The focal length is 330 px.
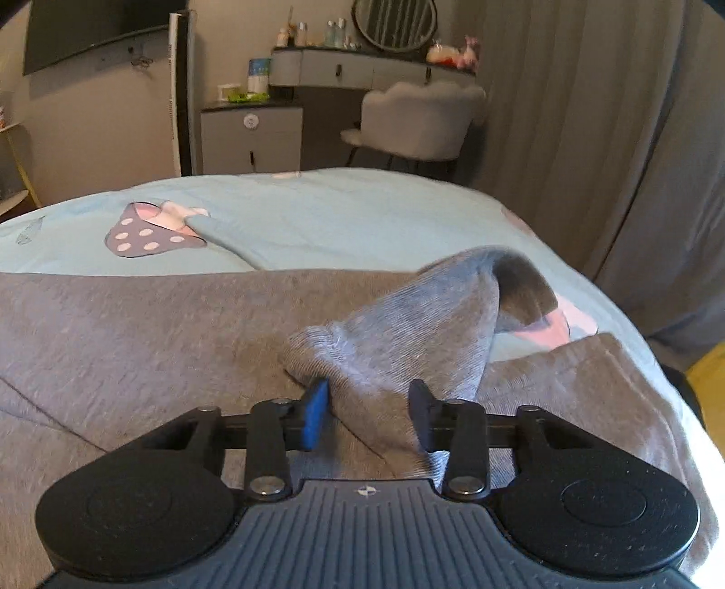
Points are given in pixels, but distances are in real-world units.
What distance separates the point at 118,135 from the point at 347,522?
6.375 ft

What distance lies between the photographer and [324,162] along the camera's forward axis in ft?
4.486

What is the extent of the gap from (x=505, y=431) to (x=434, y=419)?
21 millimetres

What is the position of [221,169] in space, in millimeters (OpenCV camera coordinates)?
(-587, -559, 1214)

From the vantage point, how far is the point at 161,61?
1.107 m

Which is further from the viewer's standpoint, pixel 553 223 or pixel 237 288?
pixel 553 223

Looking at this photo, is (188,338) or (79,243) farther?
(79,243)

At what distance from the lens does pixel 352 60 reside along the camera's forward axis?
42.67 inches

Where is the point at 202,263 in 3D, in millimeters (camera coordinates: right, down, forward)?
(-143, -38, 272)

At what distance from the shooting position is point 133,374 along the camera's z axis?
0.506 ft

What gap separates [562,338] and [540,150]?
1.077 meters

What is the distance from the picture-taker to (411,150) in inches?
45.81

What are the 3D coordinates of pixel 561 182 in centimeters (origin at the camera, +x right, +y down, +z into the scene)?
(64.9, -41.3, 94.1)

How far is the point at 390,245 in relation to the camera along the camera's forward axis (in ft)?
1.033

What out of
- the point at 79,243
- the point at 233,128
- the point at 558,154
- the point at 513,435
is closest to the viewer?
the point at 513,435

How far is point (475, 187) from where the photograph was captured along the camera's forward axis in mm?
1421

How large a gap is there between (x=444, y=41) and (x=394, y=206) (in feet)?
5.472

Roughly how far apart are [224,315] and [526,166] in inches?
49.20

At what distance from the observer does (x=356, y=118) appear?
1280 millimetres

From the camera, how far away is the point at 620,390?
0.157 meters

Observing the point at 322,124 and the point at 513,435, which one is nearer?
the point at 513,435

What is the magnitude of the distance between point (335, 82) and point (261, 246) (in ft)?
3.855

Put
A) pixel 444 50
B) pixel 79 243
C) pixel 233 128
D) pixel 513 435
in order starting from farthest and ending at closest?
1. pixel 444 50
2. pixel 233 128
3. pixel 79 243
4. pixel 513 435
